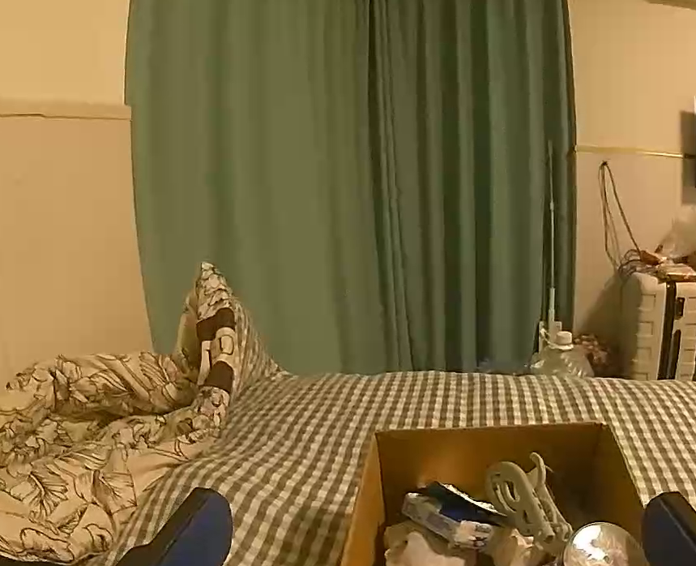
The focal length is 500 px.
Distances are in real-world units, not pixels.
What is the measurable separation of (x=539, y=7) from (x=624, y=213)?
1.072 metres

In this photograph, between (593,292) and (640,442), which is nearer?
(640,442)

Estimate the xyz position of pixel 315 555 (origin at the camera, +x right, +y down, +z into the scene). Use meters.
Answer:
(-0.038, 0.246, 0.411)

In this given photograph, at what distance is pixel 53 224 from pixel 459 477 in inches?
25.62

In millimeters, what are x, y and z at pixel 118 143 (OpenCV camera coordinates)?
(-410, -252, 795)

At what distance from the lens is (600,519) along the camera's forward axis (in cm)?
35.6

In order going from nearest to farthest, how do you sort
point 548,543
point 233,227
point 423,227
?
point 548,543 → point 233,227 → point 423,227

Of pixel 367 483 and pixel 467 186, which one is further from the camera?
pixel 467 186

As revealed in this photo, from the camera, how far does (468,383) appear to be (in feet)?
2.416

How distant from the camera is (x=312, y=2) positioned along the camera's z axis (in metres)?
1.602

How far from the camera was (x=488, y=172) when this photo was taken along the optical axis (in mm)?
2200

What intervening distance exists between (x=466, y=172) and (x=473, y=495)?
1.977 metres

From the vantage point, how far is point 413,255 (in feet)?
7.815

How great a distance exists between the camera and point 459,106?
7.188 ft

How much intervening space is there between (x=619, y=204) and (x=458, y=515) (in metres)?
2.058

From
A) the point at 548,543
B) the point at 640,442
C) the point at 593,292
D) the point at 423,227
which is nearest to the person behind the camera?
the point at 548,543

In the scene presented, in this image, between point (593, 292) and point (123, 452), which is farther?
point (593, 292)

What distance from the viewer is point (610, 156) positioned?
197.2 centimetres

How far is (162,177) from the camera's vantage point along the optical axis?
0.956 metres

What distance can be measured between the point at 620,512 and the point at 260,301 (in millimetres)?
1135

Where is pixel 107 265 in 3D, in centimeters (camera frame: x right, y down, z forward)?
(-40.5, -4.0, 77.0)

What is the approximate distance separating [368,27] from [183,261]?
1.689m

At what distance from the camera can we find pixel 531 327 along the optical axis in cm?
225.5
